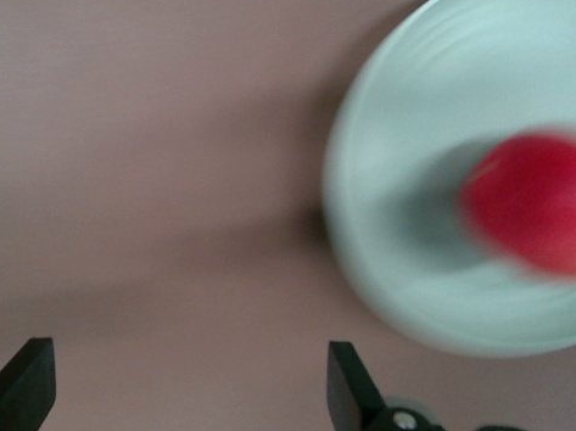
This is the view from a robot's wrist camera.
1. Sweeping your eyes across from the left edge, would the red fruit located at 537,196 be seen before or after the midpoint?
after
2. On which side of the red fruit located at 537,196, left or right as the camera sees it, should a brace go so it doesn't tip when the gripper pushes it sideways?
right
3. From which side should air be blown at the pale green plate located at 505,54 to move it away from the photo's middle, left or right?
left
